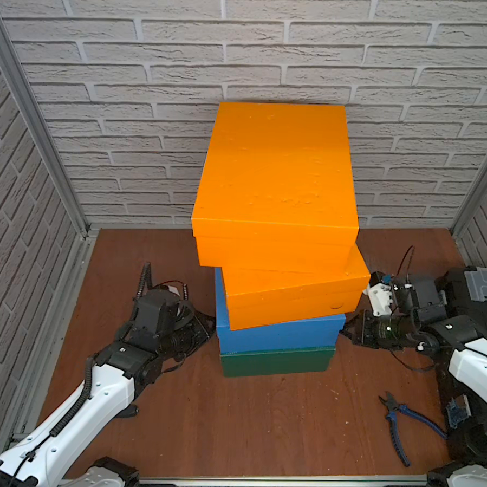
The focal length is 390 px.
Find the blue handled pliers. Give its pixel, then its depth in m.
(393, 407), 0.872 m
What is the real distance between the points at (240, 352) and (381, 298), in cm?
31.1
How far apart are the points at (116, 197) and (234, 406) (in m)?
0.709
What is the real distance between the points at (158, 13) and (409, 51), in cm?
54.5
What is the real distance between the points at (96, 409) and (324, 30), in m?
0.837
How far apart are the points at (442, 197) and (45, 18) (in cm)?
111.6
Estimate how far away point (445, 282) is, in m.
0.921
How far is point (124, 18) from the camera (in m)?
0.813
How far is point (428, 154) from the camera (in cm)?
107.7
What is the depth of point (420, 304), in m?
0.629
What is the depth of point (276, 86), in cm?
93.1
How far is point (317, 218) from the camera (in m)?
0.588
